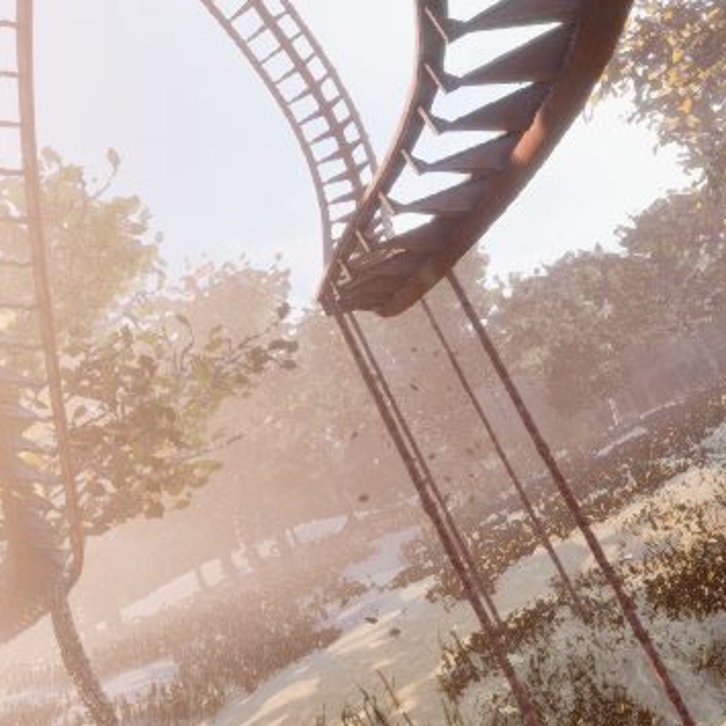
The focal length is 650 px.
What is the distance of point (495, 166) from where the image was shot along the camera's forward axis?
7.26 meters

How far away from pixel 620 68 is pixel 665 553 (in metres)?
26.9

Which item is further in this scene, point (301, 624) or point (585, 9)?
point (301, 624)

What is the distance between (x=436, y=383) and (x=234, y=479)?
79.6ft

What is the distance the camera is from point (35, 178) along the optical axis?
12762 millimetres

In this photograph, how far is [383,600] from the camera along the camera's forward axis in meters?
34.9

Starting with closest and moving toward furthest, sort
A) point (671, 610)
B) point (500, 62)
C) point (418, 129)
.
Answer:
point (500, 62) → point (418, 129) → point (671, 610)

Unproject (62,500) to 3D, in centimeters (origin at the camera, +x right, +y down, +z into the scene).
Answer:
(-3342, 1486, 7552)

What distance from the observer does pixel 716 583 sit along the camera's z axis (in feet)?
53.4

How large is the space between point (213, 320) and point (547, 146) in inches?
2725

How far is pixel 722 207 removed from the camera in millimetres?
56715

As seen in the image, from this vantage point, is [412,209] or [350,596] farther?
[350,596]

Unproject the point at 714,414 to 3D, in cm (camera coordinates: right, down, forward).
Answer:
(1971, 269, 3640)

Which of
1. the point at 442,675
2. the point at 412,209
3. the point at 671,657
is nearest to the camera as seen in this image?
the point at 412,209

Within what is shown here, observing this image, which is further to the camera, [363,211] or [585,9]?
[363,211]

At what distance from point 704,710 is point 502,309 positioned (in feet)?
199

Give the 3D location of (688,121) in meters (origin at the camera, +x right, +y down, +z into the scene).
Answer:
(31.75, -23.69, 61.16)

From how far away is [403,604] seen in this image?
31197 millimetres

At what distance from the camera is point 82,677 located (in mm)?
19382

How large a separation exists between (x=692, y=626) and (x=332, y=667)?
15150 millimetres

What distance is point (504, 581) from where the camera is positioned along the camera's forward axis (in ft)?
86.0

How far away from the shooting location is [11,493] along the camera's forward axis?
16.0 metres

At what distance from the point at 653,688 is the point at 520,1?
14.2 meters
